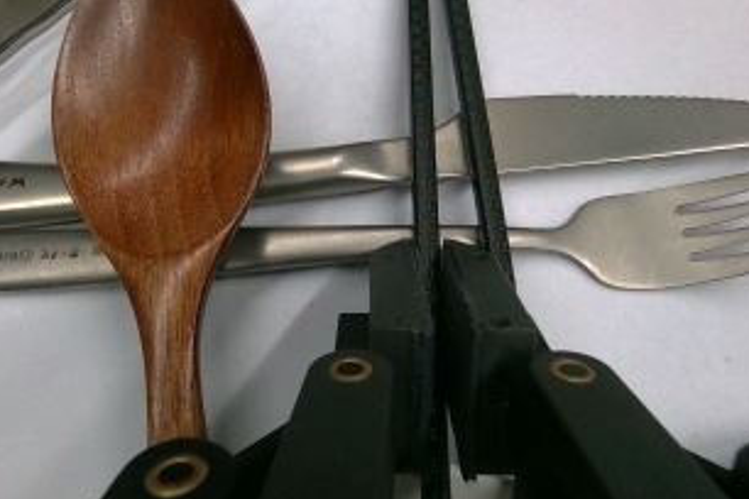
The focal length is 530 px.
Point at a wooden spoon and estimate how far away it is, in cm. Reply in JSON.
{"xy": [160, 81], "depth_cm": 11.0}
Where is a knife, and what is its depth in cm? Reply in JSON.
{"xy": [566, 130], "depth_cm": 12.6}
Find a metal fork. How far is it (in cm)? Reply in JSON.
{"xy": [654, 238], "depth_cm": 12.0}
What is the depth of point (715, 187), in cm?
12.5
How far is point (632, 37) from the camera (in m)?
0.145
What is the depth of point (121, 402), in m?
0.103
